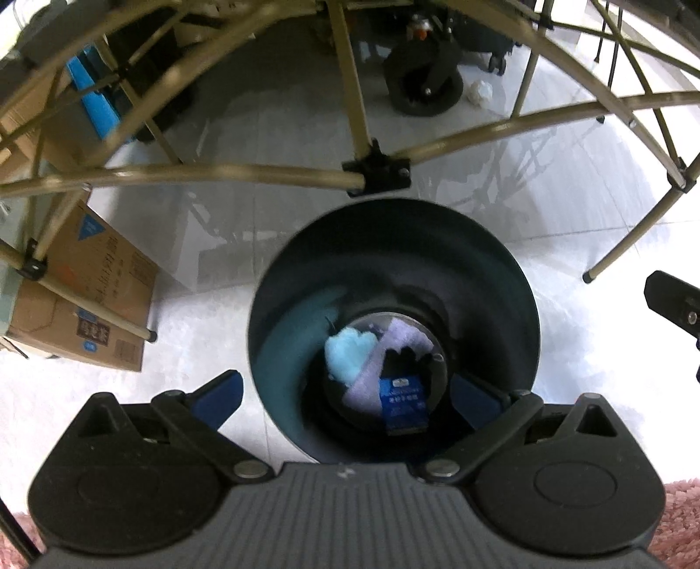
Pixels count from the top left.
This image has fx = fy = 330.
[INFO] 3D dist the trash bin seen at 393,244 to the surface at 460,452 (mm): 261
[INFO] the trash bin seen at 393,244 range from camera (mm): 311
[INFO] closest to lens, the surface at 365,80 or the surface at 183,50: surface at 183,50
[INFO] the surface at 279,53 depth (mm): 836
